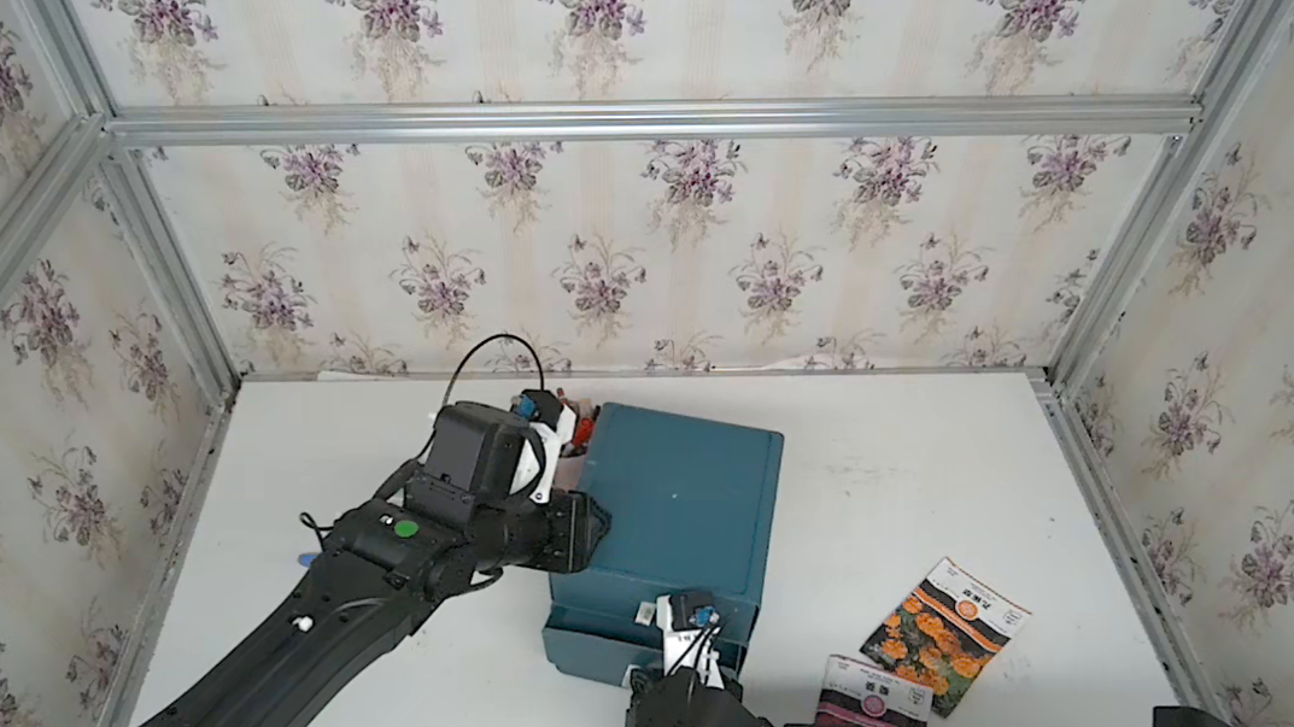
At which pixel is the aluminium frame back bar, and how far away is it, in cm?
(476, 115), 96.9 cm
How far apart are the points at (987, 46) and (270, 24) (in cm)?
75.0
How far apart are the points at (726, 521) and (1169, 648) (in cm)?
59.1
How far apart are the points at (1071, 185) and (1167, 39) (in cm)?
17.5
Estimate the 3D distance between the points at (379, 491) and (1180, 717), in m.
0.50
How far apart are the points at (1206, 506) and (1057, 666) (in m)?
0.27
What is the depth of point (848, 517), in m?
1.09
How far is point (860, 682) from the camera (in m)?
0.94
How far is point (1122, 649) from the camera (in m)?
0.98
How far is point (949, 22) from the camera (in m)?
0.92
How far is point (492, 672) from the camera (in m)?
0.92
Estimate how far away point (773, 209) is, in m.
1.09
